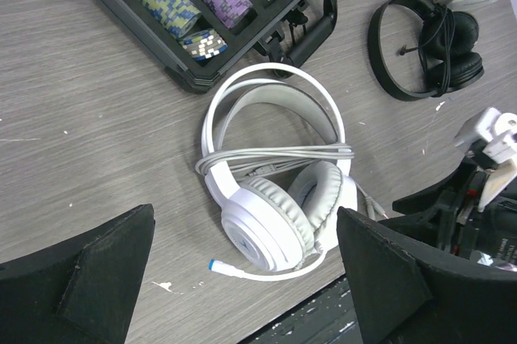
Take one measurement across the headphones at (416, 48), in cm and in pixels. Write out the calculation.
Actual span ≈ 15.7 cm
Opposite edges: (368, 54), (475, 41)
Apparent span = √((475 − 368)² + (54 − 41)²) = 108 px
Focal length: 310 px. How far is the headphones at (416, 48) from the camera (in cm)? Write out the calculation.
Depth = focal length × actual span / apparent span = 310 × 15.7 / 108 = 45.1 cm
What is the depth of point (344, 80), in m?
0.439
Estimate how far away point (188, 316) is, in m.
0.339
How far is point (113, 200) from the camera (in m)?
0.320
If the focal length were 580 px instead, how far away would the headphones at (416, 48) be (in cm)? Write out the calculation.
Depth = focal length × actual span / apparent span = 580 × 15.7 / 108 = 84.3 cm
